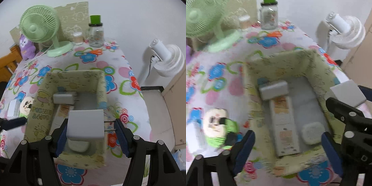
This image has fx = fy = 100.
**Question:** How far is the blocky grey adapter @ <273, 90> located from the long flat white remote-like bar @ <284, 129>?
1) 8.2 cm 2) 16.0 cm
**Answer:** 1) 8.2 cm

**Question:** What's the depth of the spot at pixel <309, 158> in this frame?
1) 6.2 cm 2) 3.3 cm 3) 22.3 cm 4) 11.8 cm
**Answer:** 4) 11.8 cm

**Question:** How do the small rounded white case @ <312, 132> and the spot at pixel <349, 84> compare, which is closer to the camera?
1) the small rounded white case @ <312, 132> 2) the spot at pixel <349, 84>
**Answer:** 2) the spot at pixel <349, 84>

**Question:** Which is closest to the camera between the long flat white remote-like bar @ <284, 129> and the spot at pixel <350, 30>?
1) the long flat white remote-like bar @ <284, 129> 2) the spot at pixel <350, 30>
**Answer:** 1) the long flat white remote-like bar @ <284, 129>

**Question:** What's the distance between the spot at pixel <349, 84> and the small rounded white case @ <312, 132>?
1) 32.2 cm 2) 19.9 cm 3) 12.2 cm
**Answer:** 3) 12.2 cm

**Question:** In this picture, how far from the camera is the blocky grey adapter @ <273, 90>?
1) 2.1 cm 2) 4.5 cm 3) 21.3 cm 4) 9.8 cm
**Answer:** 3) 21.3 cm

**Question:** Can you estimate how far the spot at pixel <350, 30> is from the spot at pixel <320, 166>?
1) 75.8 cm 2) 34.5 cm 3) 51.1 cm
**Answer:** 1) 75.8 cm

